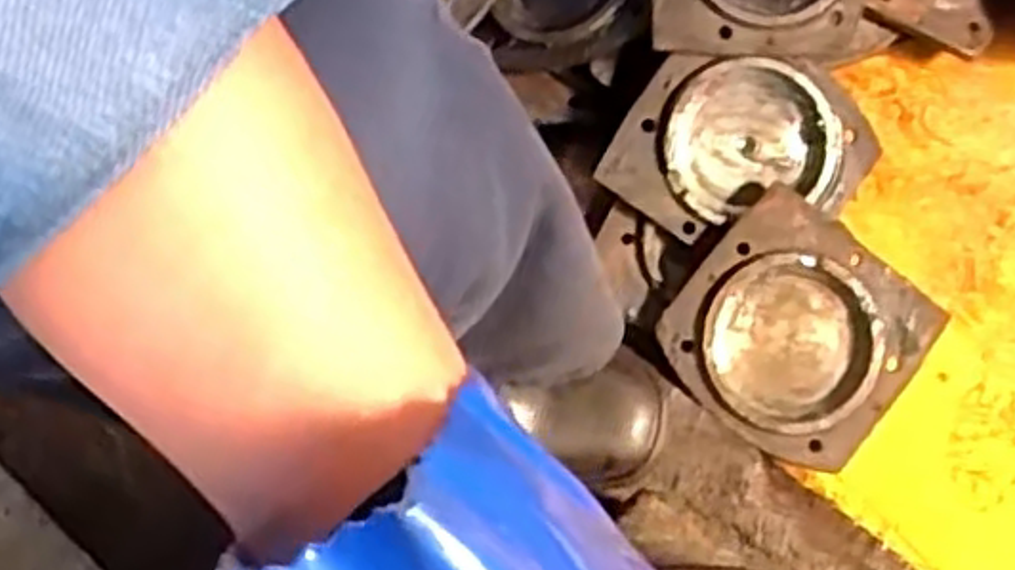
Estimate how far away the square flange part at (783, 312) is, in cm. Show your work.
Edge pixels: (703, 258), (893, 403)
Physical span ≈ 16.2 cm
Apparent span = sqrt((893 - 703)^2 + (403 - 258)^2) = 239 px
Focal length ≈ 1140 px
Distance from the camera = focal length * physical span / apparent span = 1140 * 16.2 / 239 = 77.3 cm
